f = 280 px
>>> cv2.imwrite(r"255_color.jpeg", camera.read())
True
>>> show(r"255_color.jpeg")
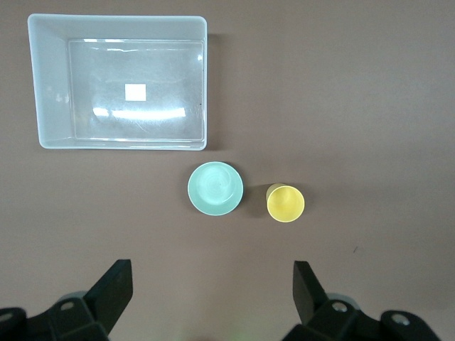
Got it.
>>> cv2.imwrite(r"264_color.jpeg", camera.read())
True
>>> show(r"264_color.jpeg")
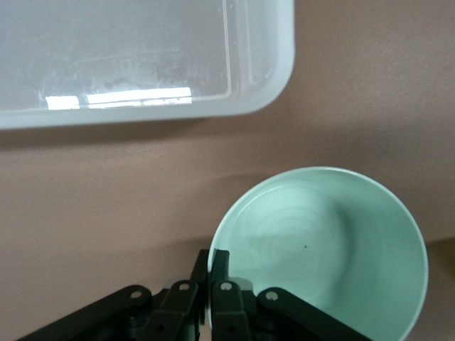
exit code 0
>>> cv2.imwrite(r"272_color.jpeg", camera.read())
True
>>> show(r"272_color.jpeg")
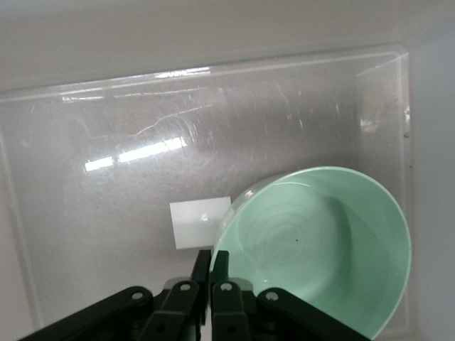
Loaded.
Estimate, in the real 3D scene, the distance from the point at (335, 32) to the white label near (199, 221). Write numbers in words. sixteen centimetres
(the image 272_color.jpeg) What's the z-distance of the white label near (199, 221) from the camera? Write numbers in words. twenty centimetres
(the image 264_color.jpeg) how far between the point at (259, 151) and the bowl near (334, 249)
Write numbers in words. nine centimetres
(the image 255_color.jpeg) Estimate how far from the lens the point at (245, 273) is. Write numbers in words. sixty-eight centimetres
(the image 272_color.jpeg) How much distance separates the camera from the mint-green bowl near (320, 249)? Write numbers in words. nineteen centimetres
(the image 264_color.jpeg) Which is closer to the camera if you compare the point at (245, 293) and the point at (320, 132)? the point at (245, 293)
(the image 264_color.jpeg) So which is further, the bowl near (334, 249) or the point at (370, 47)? the bowl near (334, 249)
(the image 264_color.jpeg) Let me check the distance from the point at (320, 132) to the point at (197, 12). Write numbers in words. ten centimetres
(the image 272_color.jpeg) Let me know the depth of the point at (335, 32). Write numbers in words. eighteen centimetres
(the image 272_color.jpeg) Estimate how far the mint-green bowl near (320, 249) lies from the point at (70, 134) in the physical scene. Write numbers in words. twenty centimetres
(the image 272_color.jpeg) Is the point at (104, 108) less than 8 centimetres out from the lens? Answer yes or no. no
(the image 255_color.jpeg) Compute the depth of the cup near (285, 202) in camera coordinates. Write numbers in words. sixty-two centimetres
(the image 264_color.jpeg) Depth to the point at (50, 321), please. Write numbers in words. nineteen centimetres
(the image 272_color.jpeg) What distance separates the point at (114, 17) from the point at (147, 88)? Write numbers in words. five centimetres
